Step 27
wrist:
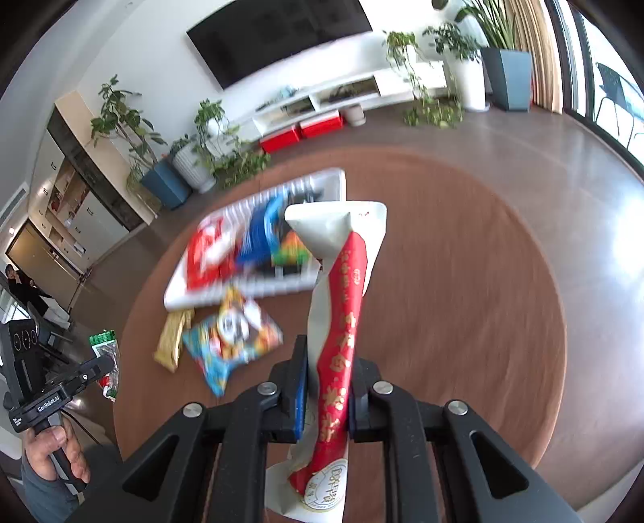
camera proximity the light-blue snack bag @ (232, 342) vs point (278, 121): light-blue snack bag @ (232, 342)
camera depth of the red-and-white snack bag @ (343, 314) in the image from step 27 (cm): 8
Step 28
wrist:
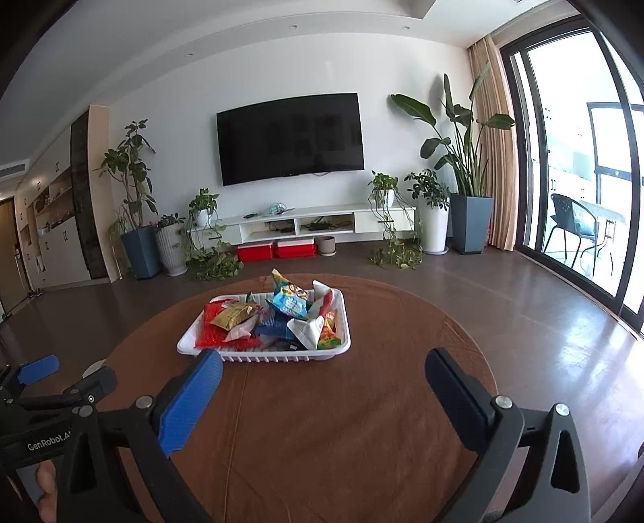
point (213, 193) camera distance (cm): 213
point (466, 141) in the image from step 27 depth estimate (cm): 110
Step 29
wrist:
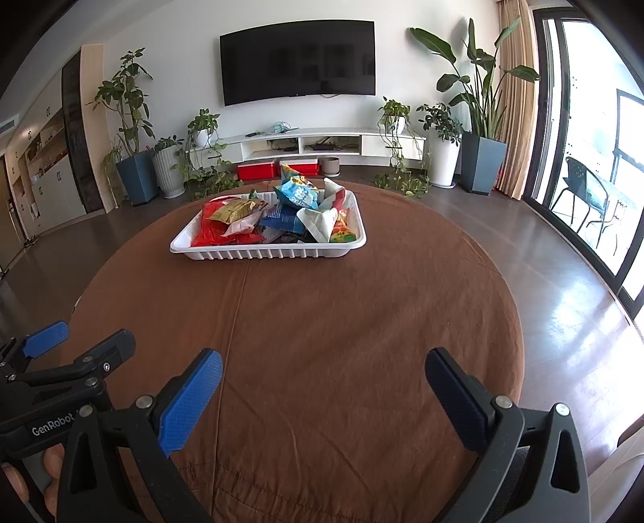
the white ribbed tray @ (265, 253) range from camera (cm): 31
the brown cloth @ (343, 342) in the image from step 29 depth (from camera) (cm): 22
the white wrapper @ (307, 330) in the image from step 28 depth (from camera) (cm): 33
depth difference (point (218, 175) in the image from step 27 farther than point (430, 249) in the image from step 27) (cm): 184
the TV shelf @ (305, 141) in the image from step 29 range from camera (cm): 190
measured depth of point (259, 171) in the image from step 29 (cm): 200
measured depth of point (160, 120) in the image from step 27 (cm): 162
